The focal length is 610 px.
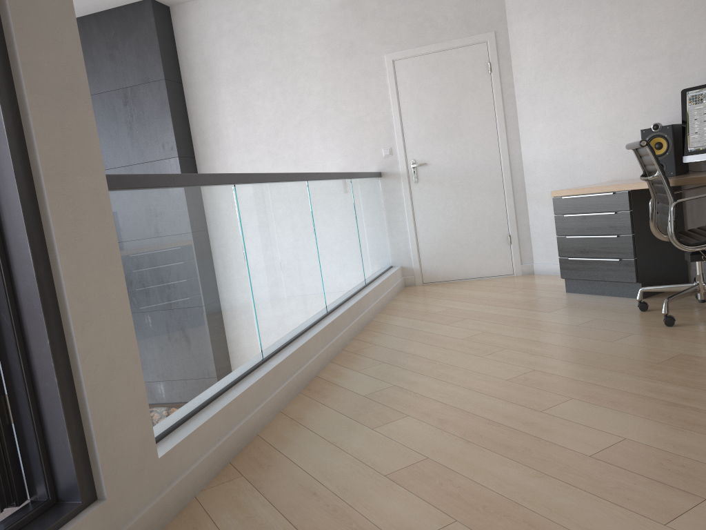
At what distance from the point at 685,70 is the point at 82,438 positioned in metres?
4.11

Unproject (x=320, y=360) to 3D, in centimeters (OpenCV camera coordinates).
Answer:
(-18, 53, 337)

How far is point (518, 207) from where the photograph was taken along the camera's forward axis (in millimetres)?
5418

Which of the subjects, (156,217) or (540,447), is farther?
(156,217)

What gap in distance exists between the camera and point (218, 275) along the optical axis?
8.51 ft

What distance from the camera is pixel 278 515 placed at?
1854 mm

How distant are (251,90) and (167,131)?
90 cm

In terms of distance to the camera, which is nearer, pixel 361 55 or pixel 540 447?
pixel 540 447

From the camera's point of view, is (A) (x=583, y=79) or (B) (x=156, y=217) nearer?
(B) (x=156, y=217)

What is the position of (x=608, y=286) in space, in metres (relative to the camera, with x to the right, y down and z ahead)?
(1.73, 0.15, 4.15)

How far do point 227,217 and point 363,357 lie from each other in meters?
1.24

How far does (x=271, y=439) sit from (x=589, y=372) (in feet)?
4.66

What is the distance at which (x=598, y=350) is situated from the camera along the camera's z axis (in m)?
3.00

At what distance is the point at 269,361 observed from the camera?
9.60ft

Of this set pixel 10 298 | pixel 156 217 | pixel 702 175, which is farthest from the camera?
pixel 702 175

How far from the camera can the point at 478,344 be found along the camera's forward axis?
344 cm

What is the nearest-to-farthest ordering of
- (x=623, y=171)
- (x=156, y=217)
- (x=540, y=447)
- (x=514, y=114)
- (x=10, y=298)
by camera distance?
(x=10, y=298), (x=540, y=447), (x=156, y=217), (x=623, y=171), (x=514, y=114)

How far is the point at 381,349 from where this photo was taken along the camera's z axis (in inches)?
143

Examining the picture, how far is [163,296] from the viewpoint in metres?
2.19

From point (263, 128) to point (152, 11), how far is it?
1.47 meters

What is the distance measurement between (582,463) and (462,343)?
1.61m

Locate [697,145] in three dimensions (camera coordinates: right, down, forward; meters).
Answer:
(2.15, -0.74, 3.82)

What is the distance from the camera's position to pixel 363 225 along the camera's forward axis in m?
4.97
